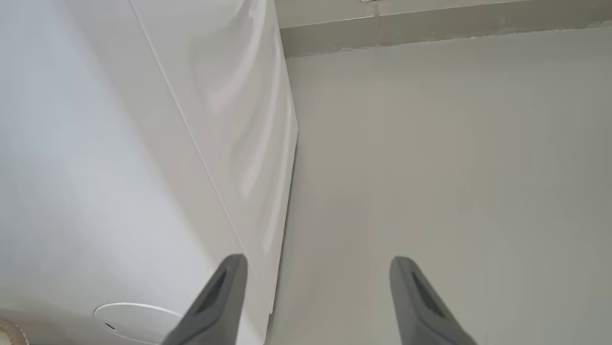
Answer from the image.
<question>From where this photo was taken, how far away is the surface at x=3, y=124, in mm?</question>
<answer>184 millimetres</answer>
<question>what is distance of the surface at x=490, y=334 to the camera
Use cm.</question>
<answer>36.0 centimetres</answer>
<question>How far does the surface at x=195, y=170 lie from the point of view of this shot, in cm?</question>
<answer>24.7 centimetres</answer>
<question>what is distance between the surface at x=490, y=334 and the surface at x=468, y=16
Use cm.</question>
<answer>72.1 centimetres</answer>
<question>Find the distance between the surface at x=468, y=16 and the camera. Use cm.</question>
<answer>83.8 centimetres</answer>
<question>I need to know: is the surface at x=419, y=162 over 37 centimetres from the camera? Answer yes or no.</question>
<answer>Yes</answer>
